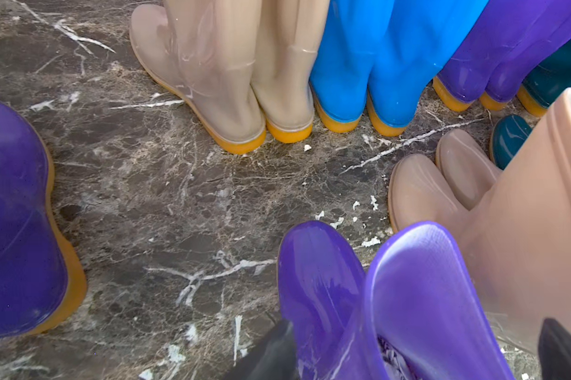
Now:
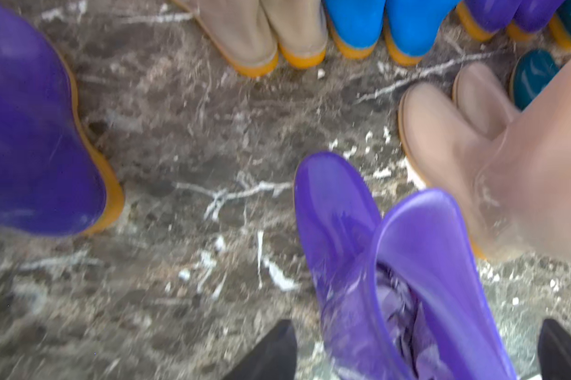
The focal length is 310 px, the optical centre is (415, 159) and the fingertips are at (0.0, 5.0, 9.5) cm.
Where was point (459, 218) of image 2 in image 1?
[457, 253]
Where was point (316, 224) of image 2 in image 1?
[301, 299]
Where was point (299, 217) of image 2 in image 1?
[283, 294]
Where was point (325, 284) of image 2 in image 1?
[310, 371]
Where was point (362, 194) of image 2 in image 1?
[350, 262]
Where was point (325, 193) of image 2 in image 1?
[310, 262]
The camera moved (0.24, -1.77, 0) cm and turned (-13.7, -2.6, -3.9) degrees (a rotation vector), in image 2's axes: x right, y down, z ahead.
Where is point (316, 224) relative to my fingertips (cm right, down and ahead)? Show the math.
Match in image 1: (301, 299)
Lens distortion: small, but non-square pixels can throw off triangulation
Estimated depth ≈ 32.0 cm
Right of the camera ≈ -10.2 cm
Down from the camera ≈ 6.2 cm
From the fingertips = (right, down, depth) - fingertips = (-10.2, 6.2, 32.0) - (0.0, 5.0, 9.5) = (-10.2, 1.2, 22.5) cm
Between the fingers? no
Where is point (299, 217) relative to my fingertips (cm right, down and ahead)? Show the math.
Match in image 1: (283, 294)
Lens distortion: small, but non-square pixels can throw off triangulation
Estimated depth ≈ 32.9 cm
Right of the camera ≈ -12.3 cm
Down from the camera ≈ 5.7 cm
From the fingertips = (right, down, depth) - fingertips = (-12.3, 5.7, 32.9) - (0.0, 5.0, 9.5) = (-12.3, 0.7, 23.4) cm
Between the fingers? no
